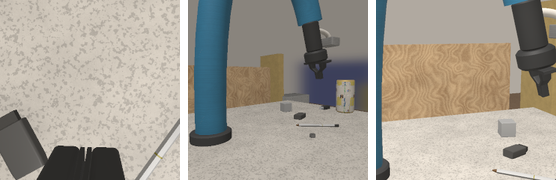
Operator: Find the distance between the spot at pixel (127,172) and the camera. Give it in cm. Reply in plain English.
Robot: 22.5cm.
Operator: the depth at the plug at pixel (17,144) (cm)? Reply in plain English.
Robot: Approximately 21.6cm.
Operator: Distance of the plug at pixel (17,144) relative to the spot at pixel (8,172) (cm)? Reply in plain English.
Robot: Around 3.3cm, point to point.
